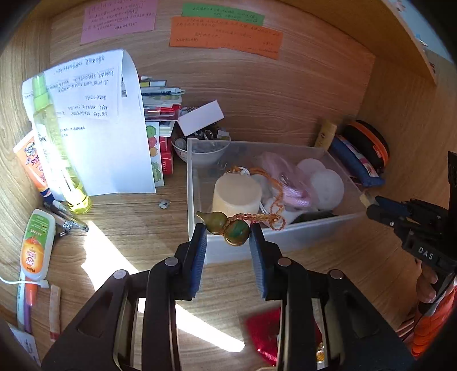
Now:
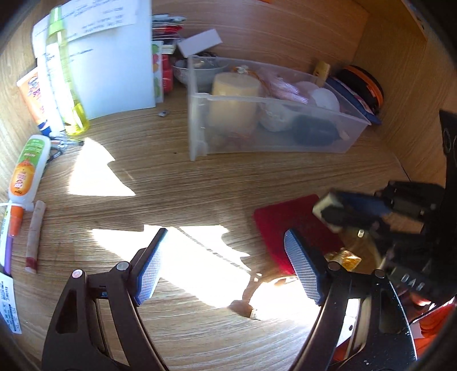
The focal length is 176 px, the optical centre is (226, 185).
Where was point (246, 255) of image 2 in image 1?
[238, 352]
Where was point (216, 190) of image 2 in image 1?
[215, 300]
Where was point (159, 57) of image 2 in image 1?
[156, 140]
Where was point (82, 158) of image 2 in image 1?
[89, 245]
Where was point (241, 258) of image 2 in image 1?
[234, 354]
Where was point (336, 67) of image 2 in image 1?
[342, 123]
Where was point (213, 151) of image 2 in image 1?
[213, 261]
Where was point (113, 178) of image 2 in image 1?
hidden
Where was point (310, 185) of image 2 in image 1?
hidden
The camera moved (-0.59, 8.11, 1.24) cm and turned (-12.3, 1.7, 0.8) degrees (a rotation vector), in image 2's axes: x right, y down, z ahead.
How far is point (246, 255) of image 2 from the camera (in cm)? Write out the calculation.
Match in image 1: (238, 352)
Lens distortion: too large to triangulate
Depth by eye ≈ 13.4 cm
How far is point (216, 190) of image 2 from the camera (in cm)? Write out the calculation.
Match in image 1: (215, 300)
Lens distortion: too large to triangulate
Depth by eye ≈ 16.7 cm
